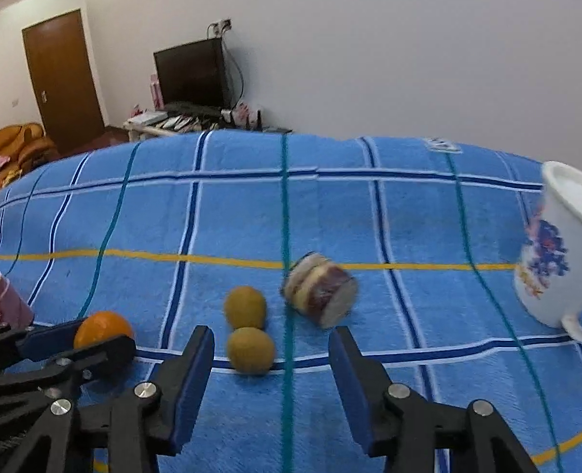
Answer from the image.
further back: the surface at (208,448) or the surface at (422,23): The surface at (422,23)
camera distance the surface at (146,134) minus the surface at (300,392): 66.8 inches
the surface at (422,308) camera depth: 6.9 inches
the surface at (103,141) depth estimate: 125.6 inches
estimated depth of the surface at (90,196): 9.7 inches
